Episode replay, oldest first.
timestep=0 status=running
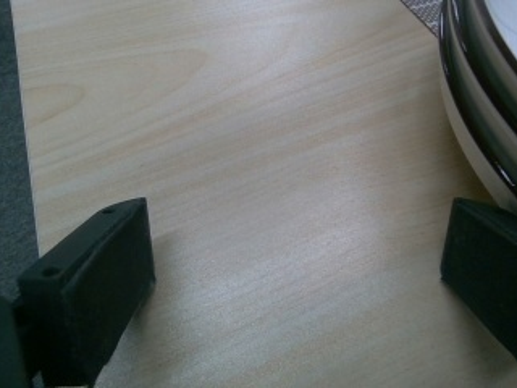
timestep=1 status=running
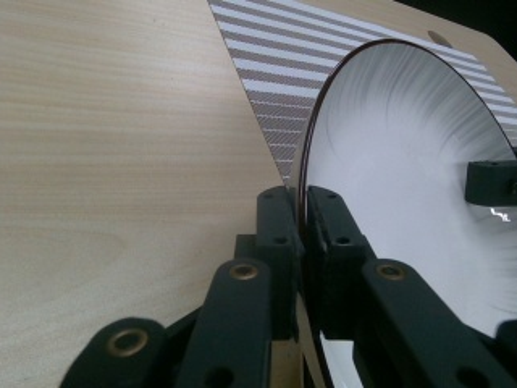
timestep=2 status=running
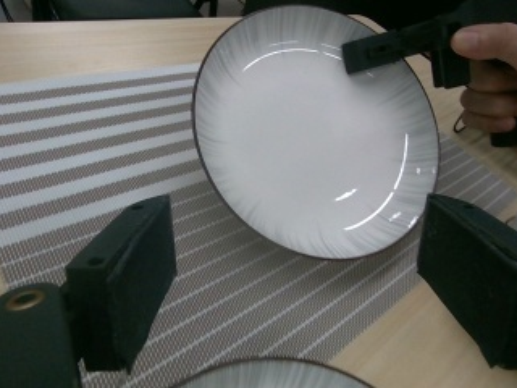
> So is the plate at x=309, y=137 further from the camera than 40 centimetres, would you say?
No
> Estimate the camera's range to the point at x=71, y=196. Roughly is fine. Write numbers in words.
Twenty-three centimetres
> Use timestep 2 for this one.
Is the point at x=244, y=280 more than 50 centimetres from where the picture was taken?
No
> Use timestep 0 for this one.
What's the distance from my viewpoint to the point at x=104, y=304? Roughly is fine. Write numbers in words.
Seven centimetres
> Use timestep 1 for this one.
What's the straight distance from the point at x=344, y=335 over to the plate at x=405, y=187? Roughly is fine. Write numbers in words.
Twelve centimetres
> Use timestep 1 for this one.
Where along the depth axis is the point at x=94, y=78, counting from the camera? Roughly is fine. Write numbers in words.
Twenty centimetres
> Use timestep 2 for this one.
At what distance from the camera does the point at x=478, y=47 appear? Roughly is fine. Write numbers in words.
Twenty-two centimetres
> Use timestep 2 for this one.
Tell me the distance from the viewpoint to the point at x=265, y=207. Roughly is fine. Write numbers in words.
Twenty-three centimetres
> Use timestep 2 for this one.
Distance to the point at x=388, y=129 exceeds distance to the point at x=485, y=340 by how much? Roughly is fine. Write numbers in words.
Twenty-one centimetres
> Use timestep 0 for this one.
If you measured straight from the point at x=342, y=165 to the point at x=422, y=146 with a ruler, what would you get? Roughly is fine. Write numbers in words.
Three centimetres
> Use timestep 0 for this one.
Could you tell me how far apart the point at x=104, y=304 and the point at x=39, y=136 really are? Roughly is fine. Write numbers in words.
Eight centimetres
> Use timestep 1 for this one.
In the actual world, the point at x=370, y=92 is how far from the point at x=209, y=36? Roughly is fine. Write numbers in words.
Fifteen centimetres
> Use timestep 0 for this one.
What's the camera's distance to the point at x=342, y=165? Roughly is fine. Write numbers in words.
Twelve centimetres
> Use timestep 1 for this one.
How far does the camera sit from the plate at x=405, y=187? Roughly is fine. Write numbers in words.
Eighteen centimetres
